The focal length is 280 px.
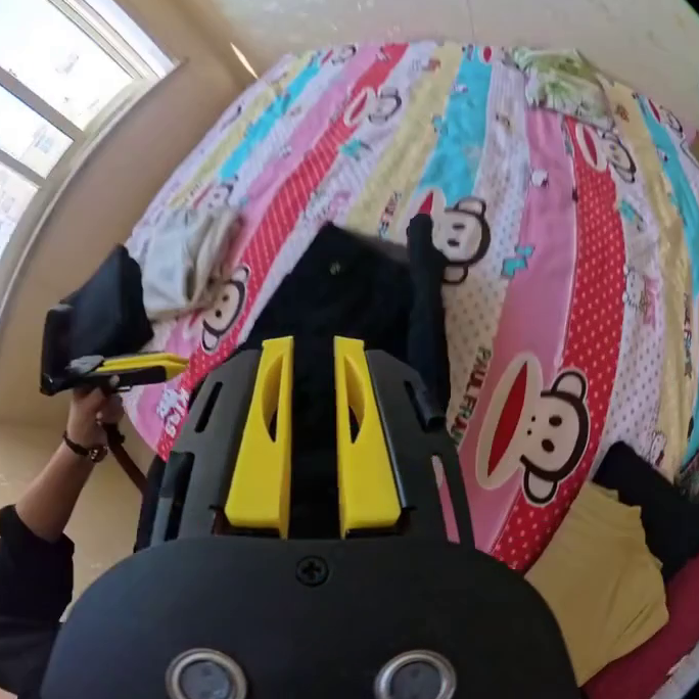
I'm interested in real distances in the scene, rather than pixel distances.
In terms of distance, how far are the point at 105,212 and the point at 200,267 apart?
0.954m

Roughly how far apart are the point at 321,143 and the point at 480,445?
2.582 feet

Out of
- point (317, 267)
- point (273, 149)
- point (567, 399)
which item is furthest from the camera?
point (273, 149)

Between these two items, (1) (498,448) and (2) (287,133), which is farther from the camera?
(2) (287,133)

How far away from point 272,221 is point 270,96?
29.79 inches

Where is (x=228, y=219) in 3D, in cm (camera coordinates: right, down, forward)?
(-29.1, -32.4, 61.7)

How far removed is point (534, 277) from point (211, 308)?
0.648 m

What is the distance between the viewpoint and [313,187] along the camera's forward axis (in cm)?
60.0

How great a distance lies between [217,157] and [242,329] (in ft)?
2.353

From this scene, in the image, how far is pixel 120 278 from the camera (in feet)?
1.970

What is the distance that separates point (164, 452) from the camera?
50.9cm

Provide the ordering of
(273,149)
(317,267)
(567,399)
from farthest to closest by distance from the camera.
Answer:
(273,149)
(317,267)
(567,399)

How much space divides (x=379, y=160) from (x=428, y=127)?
0.174 metres

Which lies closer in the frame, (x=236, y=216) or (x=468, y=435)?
(x=468, y=435)

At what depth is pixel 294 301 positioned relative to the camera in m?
0.493

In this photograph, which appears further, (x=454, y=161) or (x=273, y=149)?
(x=273, y=149)

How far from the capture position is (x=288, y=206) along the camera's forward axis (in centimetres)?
60.3

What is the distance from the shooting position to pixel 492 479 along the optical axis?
1.177 feet

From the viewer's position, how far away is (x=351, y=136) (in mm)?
631

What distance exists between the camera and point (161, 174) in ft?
3.462

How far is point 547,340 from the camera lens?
39.2 cm

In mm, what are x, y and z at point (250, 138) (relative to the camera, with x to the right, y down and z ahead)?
(-313, -720, 773)

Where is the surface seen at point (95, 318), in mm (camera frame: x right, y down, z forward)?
(-676, -86, 566)
